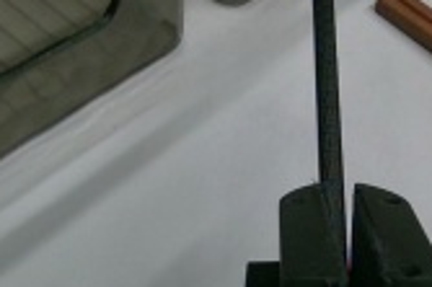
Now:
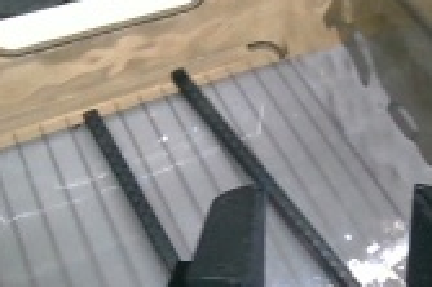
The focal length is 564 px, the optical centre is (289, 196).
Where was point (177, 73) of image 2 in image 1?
out of view
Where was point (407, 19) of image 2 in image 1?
out of view
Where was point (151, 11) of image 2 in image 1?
out of view
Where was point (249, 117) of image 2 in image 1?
out of view
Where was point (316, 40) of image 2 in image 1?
out of view
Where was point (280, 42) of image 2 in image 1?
out of view
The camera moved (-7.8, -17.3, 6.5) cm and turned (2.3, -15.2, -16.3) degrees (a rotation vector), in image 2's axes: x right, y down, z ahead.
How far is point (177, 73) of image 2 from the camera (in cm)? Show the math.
Same point in image 1: out of view, so can't triangulate
Estimated depth: about 23.9 cm
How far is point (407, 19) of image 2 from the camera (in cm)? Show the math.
Same point in image 1: out of view, so can't triangulate
Estimated depth: about 17.9 cm
